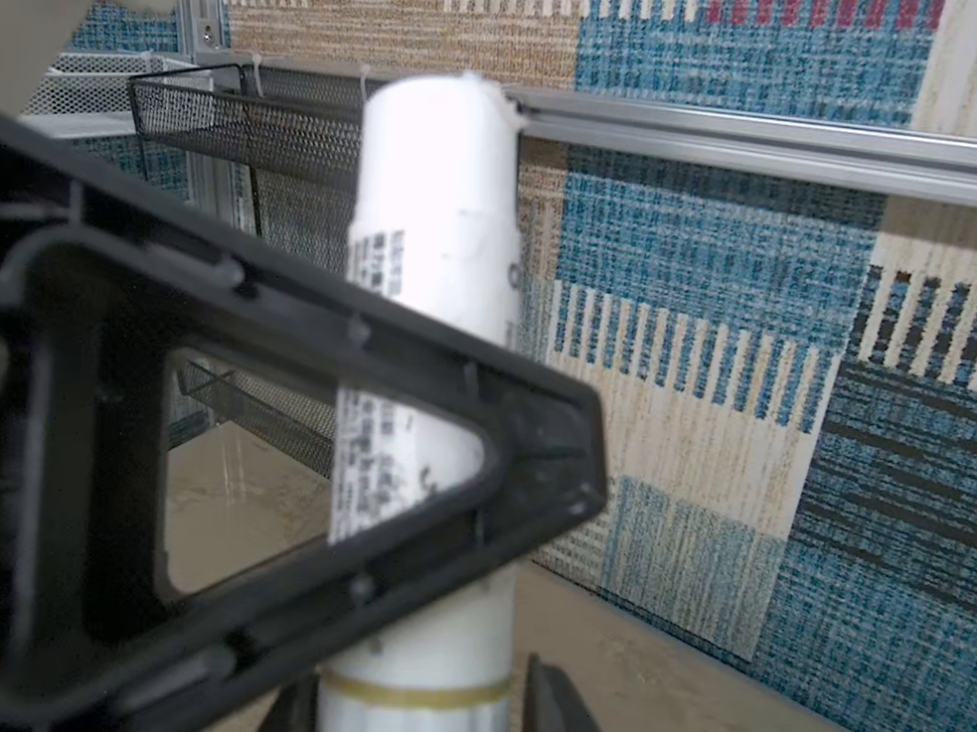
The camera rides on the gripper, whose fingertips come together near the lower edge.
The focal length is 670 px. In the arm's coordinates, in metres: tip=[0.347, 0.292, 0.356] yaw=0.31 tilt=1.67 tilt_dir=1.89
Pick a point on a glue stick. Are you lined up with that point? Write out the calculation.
Glue stick: pixel (433, 210)
Where the gripper would land if lowered vertically: (419, 716)
Gap right in the picture ≈ -0.001 m
Gap up in the picture ≈ 0.017 m
Picture right, in the arm's axes = (cos(yaw), sin(yaw)) = (cos(0.31), sin(0.31)) = (0.952, 0.305)
Picture up, in the arm's axes = (-sin(yaw), cos(yaw)) = (-0.305, 0.952)
Move = gap right × picture right + gap up × picture up = -0.001 × (0.952, 0.305) + 0.017 × (-0.305, 0.952) = (-0.006, 0.016) m
New position = tip + move = (0.347, 0.292) + (-0.006, 0.016) = (0.341, 0.308) m
Length of the move = √((-0.006)² + 0.016²) = 0.017 m
Lined up (within 0.02 m)? 0.017 < 0.02, so yes
